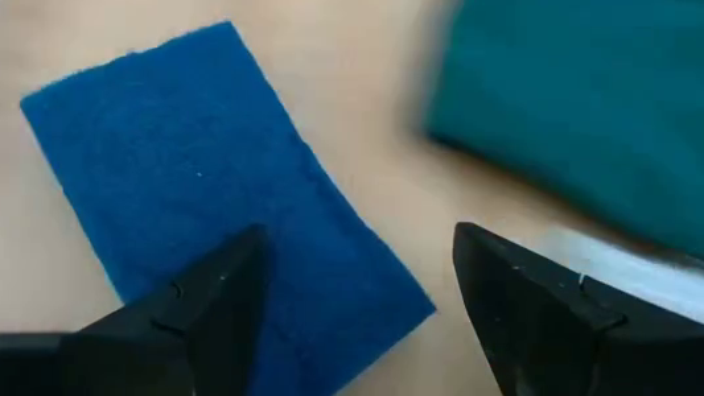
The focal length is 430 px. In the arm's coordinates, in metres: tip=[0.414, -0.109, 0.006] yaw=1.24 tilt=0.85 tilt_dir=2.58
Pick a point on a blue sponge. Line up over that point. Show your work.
Blue sponge: pixel (204, 178)
Where the gripper would land: (336, 256)
Offset right in the image ≈ -0.041 m
Offset up in the image ≈ 0.020 m
Image right, in the arm's axes = (cos(yaw), sin(yaw)) = (cos(1.24), sin(1.24)) = (0.325, 0.946)
Image up, in the arm's axes = (-sin(yaw), cos(yaw)) = (-0.946, 0.325)
Move = offset right × image right + offset up × image up = -0.041 × (0.325, 0.946) + 0.020 × (-0.946, 0.325) = (-0.032, -0.032) m
Target = tip + move = (0.414, -0.109) + (-0.032, -0.032) = (0.382, -0.141) m
Distance to move = √((-0.032)² + (-0.032)²) = 0.045 m
Already lined up (within 0.02 m)? 0.045 ≥ 0.02, so no
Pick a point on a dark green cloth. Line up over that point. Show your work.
Dark green cloth: pixel (608, 93)
Where the gripper would land: (336, 256)
Offset right in the image ≈ 0.098 m
Offset up in the image ≈ 0.062 m
Image right, in the arm's axes = (cos(yaw), sin(yaw)) = (cos(1.24), sin(1.24)) = (0.325, 0.946)
Image up, in the arm's axes = (-sin(yaw), cos(yaw)) = (-0.946, 0.325)
Move = offset right × image right + offset up × image up = 0.098 × (0.325, 0.946) + 0.062 × (-0.946, 0.325) = (-0.027, 0.113) m
Target = tip + move = (0.414, -0.109) + (-0.027, 0.113) = (0.387, 0.004) m
Distance to move = √((-0.027)² + 0.113²) = 0.116 m
Already lined up (within 0.02 m)? 0.116 ≥ 0.02, so no
